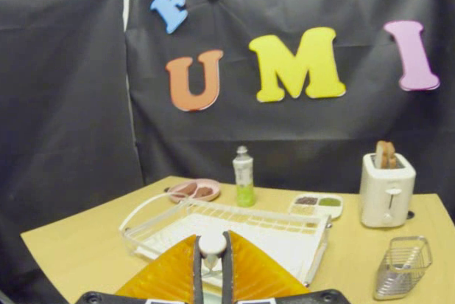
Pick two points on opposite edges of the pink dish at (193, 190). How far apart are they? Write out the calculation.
Physical span ≈ 20.3 cm
Edge pixels: (165, 191), (220, 189)
Apparent span = √((220 - 165)² + (191 - 189)²) = 55 px
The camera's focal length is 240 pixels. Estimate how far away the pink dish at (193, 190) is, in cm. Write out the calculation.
Distance = focal length · physical span / apparent span = 240 · 20.3 / 55 = 88.6 cm
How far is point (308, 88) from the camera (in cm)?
82.7
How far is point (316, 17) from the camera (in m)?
0.75
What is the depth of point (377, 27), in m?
0.64
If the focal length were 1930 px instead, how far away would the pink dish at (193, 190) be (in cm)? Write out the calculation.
Distance = focal length · physical span / apparent span = 1930 · 20.3 / 55 = 712.3 cm
